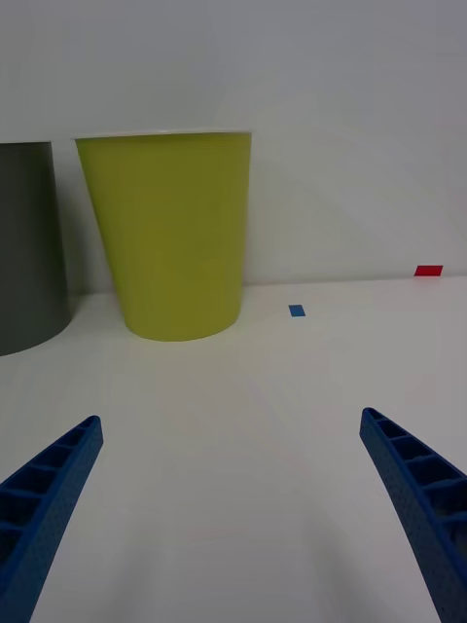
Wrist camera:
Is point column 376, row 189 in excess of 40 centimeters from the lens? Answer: Yep.
